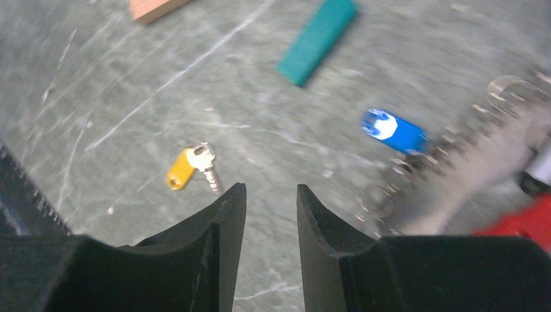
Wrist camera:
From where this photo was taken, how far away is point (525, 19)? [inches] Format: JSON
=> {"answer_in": 7.3}
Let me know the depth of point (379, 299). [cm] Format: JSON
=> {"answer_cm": 3.5}
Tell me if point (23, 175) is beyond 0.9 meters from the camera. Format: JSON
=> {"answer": false}
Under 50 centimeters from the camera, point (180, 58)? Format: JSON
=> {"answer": true}
